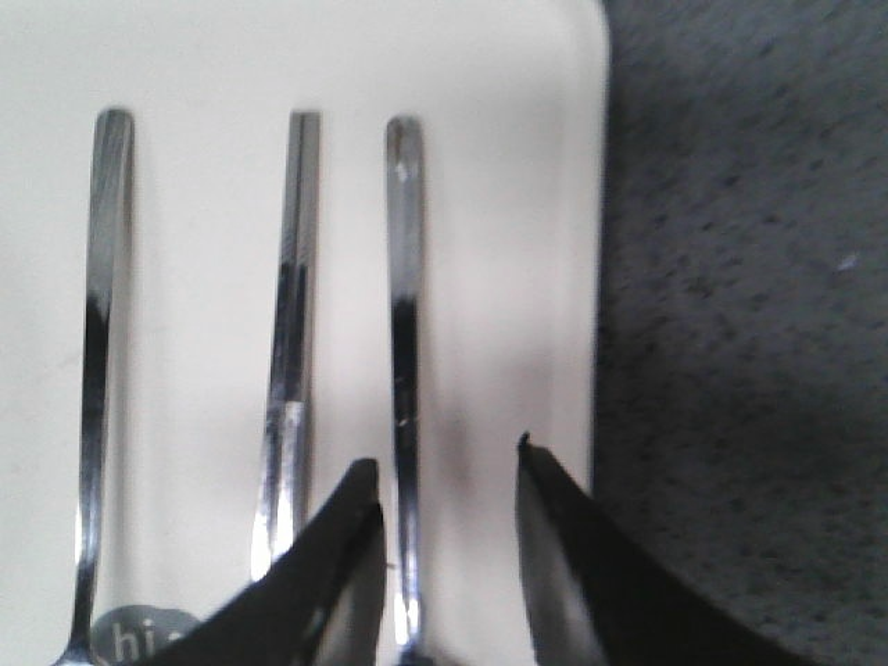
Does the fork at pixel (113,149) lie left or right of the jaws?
left
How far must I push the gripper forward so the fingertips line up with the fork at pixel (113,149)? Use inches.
3.6 in
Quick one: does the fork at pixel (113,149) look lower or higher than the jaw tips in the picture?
higher
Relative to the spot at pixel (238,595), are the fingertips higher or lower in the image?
higher
